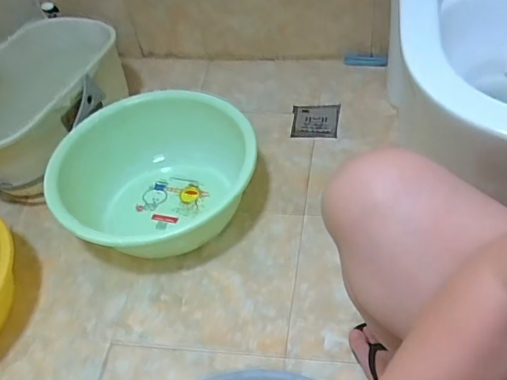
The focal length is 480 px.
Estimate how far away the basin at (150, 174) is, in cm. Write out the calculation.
Opposite edges: (44, 174), (252, 174)
Physical span ~ 36.7 cm
Span in the image = 252 - 44 = 208 px
Distance = focal length * physical span / span in the image = 480 * 36.7 / 208 = 84.7 cm
